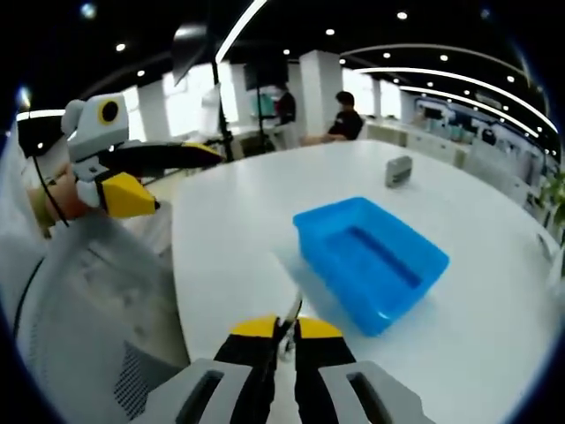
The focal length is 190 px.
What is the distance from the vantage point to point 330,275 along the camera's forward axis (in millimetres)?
190

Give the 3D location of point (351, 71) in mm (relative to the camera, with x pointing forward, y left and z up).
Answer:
(3538, -1806, 4154)

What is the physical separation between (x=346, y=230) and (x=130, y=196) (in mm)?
275

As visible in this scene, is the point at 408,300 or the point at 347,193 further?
the point at 347,193

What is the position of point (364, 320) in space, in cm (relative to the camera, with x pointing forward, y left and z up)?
(14.7, -7.3, -8.7)

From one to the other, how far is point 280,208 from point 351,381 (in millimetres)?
332

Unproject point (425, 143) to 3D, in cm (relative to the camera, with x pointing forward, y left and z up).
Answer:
(175.0, -181.6, 106.9)

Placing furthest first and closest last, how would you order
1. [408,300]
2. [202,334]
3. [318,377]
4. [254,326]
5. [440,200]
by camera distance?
[440,200] → [202,334] → [408,300] → [254,326] → [318,377]

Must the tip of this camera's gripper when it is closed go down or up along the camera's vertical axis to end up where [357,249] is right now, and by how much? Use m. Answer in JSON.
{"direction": "up", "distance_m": 0.028}

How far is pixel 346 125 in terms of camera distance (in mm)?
1770

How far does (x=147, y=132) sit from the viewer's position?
2.738 meters

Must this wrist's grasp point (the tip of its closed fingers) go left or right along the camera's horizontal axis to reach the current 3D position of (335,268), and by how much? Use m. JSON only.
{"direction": "right", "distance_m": 0.045}

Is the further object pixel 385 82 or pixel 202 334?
pixel 385 82

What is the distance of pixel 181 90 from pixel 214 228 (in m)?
4.115

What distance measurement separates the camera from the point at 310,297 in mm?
199

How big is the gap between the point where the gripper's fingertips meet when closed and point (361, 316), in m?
0.076

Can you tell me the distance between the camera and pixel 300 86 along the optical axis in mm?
3550

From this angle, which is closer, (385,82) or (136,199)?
(136,199)

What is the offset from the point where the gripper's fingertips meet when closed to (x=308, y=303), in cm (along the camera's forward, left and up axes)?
(6.7, -2.2, -2.3)

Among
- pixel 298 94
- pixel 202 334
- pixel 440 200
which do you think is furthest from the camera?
pixel 298 94

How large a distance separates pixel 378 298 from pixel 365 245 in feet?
0.301

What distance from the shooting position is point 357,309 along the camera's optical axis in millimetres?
154

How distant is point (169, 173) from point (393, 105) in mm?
6941

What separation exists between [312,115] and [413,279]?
13.322 feet

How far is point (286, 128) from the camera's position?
2.121 m

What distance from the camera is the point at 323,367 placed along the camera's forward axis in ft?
0.174

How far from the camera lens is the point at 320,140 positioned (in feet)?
6.339
